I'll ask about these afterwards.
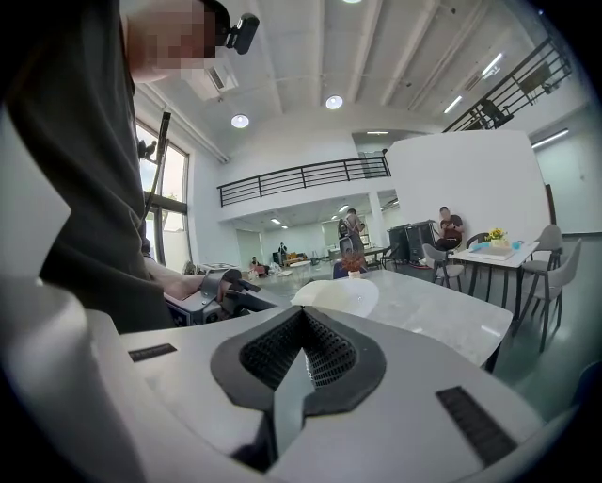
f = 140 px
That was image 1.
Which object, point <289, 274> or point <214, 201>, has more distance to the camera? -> Point <214, 201> is further.
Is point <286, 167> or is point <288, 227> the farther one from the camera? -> That would be point <288, 227>.
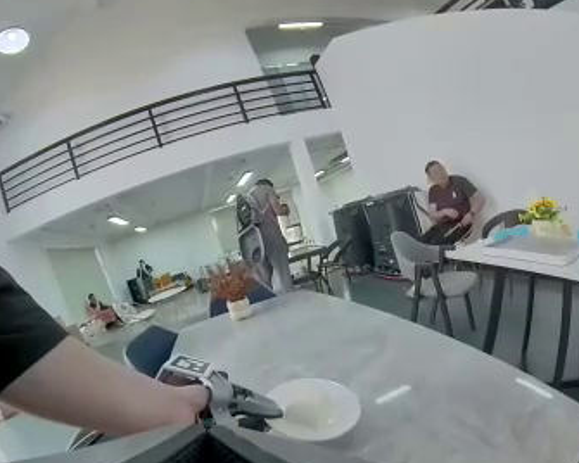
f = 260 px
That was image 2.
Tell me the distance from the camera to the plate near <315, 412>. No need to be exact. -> 0.3 meters.
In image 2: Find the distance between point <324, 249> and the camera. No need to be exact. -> Estimated at 3.3 meters.
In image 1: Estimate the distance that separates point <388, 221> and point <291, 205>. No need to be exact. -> I get 4.4 meters.
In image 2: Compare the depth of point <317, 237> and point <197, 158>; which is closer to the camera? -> Going with point <197, 158>.
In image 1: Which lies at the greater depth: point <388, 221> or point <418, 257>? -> Probably point <388, 221>.
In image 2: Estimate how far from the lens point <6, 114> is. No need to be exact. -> Close to 3.0 meters.
